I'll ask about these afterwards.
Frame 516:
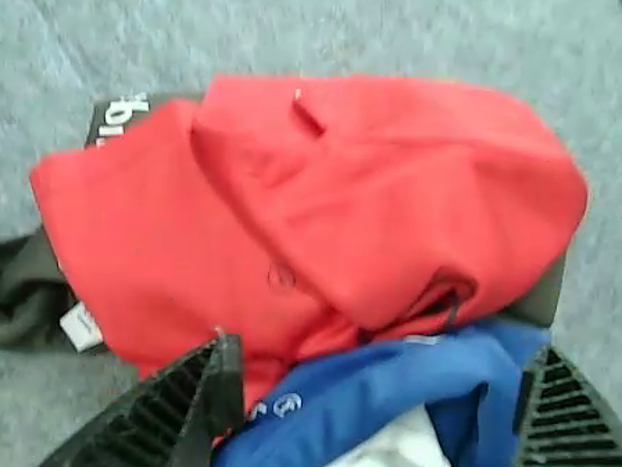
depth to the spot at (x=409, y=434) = 0.237 m
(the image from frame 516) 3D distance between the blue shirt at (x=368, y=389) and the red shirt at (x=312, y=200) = 0.077 m
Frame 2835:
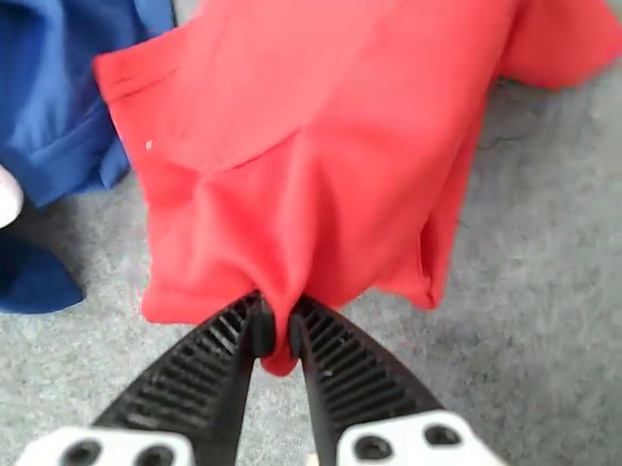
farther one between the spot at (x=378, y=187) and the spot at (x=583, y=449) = the spot at (x=583, y=449)
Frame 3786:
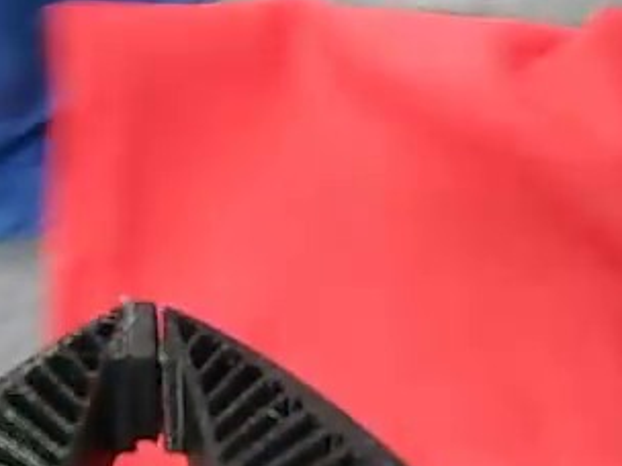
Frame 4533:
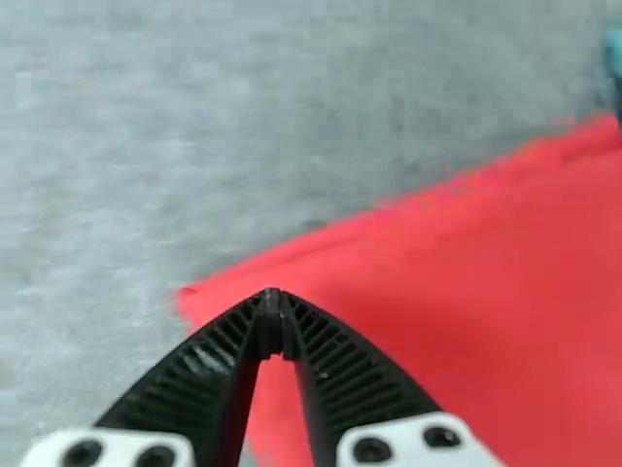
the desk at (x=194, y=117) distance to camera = 0.159 m
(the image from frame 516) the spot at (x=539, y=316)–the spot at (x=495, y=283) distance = 0.094 m
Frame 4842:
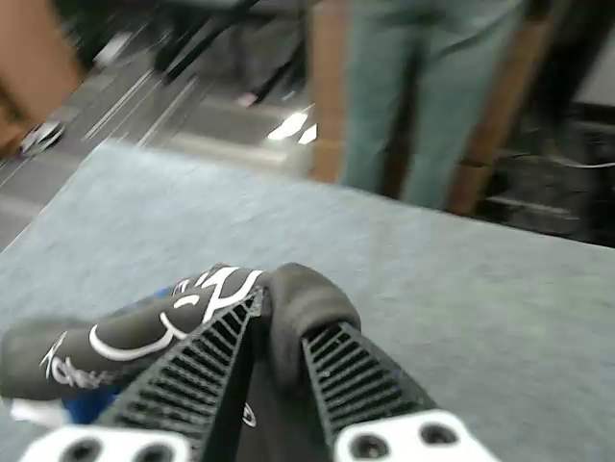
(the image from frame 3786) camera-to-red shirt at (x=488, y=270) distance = 0.232 m
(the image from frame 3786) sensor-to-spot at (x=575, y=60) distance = 0.237 m
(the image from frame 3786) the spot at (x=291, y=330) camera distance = 0.225 m
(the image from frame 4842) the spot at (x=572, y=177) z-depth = 1.510 m
